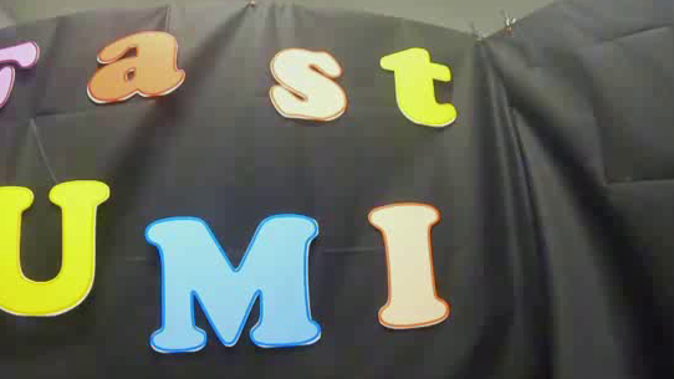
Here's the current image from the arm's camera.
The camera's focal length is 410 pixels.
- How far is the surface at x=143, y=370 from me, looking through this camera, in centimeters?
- Approx. 63.8 centimeters.
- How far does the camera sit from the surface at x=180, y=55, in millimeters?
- Approx. 898 millimeters.
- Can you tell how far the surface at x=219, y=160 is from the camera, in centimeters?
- Approx. 82.9 centimeters.
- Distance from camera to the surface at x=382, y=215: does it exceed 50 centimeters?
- Yes.
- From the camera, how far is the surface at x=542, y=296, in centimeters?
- Approx. 87.1 centimeters.
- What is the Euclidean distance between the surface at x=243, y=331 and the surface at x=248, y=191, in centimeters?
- Approx. 32.7 centimeters.
